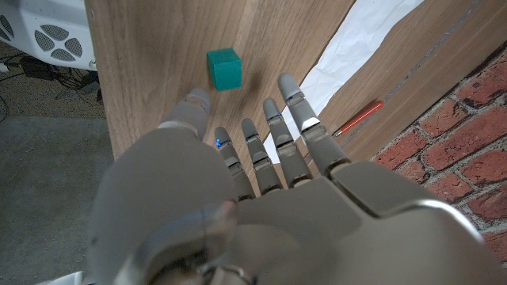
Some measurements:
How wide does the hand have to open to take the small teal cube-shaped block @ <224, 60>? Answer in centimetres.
My estimate is 2.7 centimetres.

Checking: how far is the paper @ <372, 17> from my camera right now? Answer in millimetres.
About 209 millimetres.

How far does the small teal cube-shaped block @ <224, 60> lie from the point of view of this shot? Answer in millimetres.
The small teal cube-shaped block @ <224, 60> sits about 154 millimetres away.

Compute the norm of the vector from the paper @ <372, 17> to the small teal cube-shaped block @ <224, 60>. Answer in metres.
approx 0.191 metres

